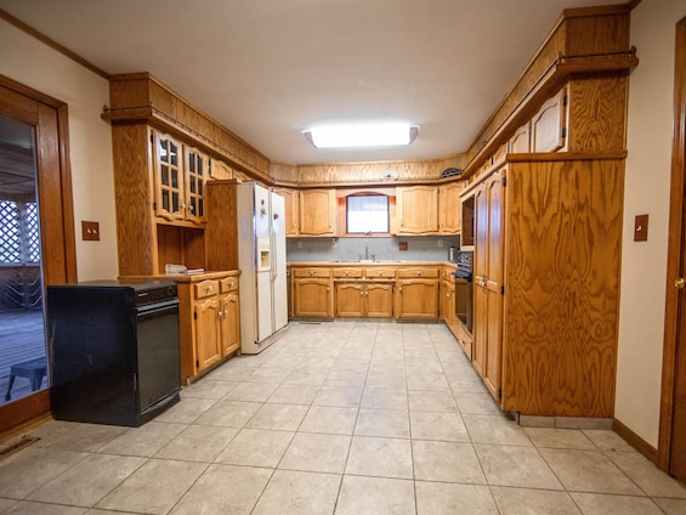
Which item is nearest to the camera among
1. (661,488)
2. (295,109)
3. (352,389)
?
(661,488)

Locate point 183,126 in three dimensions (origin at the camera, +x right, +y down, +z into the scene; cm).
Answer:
(-146, -120, 282)

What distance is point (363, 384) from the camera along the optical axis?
254 cm

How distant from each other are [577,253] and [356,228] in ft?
11.7

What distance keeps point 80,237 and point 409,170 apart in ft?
13.3

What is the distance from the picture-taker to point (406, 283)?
14.8 ft

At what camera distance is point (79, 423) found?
2.01m

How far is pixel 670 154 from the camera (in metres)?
1.51

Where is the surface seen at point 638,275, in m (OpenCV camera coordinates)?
(1.62, 0.10, 1.71)

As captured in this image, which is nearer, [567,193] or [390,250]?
[567,193]

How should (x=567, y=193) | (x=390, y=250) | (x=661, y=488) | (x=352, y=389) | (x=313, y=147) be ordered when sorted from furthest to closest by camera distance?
(x=390, y=250)
(x=313, y=147)
(x=352, y=389)
(x=567, y=193)
(x=661, y=488)

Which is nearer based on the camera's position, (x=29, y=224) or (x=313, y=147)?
(x=29, y=224)

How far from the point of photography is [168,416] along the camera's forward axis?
208 cm

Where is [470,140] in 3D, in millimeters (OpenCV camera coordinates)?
(1644, -1511, 4006)

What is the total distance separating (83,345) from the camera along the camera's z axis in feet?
6.53

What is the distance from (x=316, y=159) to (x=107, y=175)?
9.34ft

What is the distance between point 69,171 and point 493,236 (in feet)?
10.1

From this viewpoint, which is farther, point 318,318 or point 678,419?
point 318,318

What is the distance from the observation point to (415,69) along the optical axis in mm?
2426

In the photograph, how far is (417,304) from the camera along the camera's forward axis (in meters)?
4.51

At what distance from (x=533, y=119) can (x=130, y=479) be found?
11.1ft

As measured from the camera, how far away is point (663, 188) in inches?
61.3

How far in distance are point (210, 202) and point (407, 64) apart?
229 centimetres
